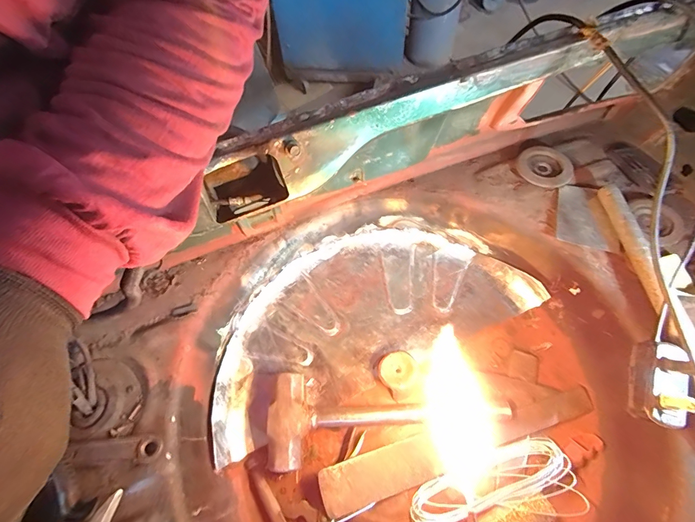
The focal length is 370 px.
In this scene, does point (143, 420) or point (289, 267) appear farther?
point (289, 267)

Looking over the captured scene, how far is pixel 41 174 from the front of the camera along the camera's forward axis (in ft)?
0.552

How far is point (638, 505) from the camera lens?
0.476 meters

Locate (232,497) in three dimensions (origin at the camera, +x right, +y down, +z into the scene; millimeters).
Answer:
(-161, 330, 511)

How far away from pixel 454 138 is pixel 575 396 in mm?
436

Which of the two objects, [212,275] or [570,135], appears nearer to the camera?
[212,275]

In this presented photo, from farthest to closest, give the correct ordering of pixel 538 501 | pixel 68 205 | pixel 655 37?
pixel 538 501 > pixel 655 37 > pixel 68 205

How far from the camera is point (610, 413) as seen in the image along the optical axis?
20.81 inches

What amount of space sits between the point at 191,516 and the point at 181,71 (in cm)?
46.1

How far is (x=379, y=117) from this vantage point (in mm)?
359

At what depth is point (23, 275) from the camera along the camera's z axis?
0.166 meters

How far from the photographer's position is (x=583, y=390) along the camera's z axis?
559mm

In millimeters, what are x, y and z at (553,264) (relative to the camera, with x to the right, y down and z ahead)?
(325, 6, 576)

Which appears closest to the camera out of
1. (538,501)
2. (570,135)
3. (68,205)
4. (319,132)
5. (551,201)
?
(68,205)

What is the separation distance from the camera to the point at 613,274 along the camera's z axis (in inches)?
20.46

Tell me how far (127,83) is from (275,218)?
1.007 ft

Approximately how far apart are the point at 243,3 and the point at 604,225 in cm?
57.2

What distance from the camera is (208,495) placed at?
48.2cm

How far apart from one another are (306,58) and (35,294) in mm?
2056

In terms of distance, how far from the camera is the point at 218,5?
231 mm

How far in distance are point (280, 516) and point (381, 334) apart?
0.959 feet

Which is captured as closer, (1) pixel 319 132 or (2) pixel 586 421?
(1) pixel 319 132

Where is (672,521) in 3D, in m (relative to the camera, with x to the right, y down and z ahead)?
(0.349, 0.280, 0.393)
